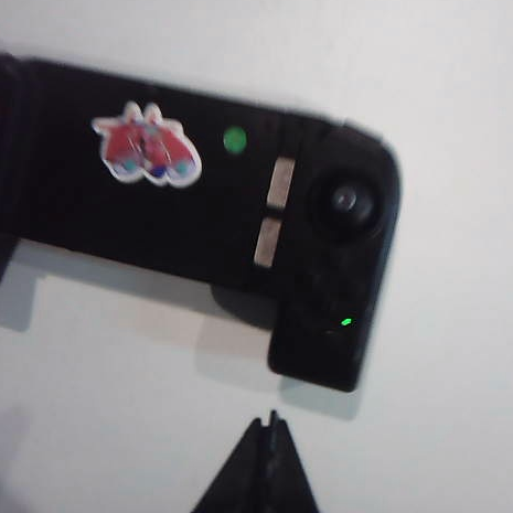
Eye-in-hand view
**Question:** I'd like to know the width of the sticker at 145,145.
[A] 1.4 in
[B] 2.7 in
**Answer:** A

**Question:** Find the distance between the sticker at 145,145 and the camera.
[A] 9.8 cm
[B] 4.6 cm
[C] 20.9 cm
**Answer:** C

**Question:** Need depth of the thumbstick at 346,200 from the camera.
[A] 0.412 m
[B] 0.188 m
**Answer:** B

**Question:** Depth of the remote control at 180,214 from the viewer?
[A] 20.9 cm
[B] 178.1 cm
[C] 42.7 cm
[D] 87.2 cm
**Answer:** A

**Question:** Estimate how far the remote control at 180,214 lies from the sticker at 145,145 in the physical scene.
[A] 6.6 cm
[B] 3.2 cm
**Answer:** B

